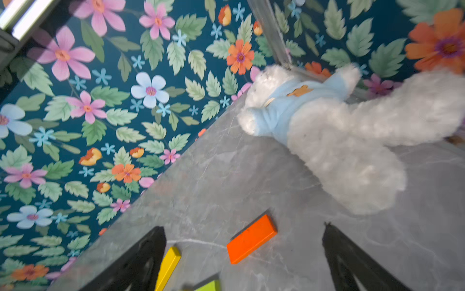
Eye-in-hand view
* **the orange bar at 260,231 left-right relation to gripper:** Right.
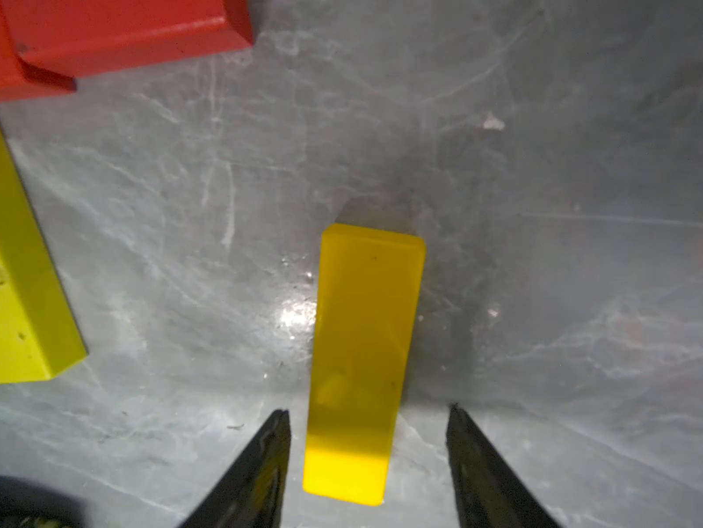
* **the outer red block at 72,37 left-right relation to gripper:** Left.
